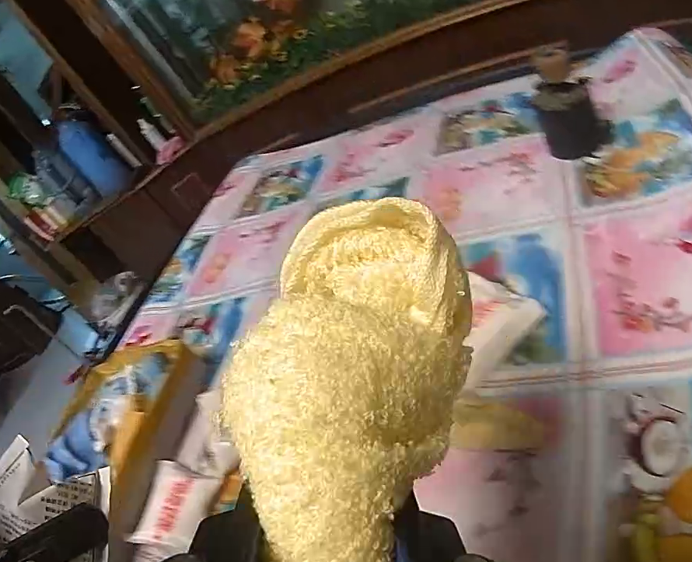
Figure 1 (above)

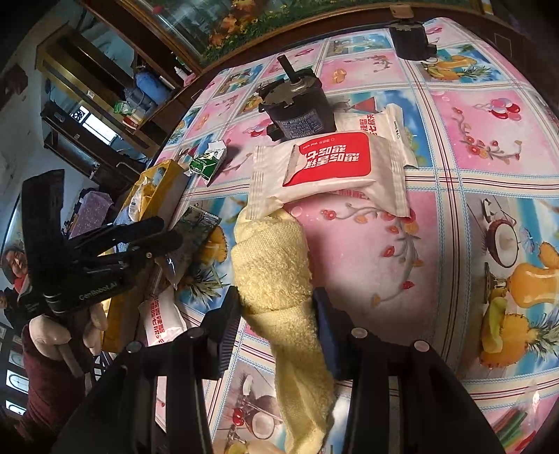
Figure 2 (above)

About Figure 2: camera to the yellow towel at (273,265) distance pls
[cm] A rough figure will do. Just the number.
11

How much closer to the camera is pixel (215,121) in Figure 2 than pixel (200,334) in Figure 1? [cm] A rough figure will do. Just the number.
13

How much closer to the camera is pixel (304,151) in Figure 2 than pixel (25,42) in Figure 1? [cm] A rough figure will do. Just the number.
337

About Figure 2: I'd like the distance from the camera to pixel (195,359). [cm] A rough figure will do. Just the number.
7

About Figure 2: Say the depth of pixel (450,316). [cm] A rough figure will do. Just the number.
9

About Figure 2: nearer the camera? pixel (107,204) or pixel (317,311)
pixel (317,311)

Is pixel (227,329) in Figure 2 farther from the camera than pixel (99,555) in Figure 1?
nope

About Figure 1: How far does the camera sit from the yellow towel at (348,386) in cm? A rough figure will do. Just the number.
9

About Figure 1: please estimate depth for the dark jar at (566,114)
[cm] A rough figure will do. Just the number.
37

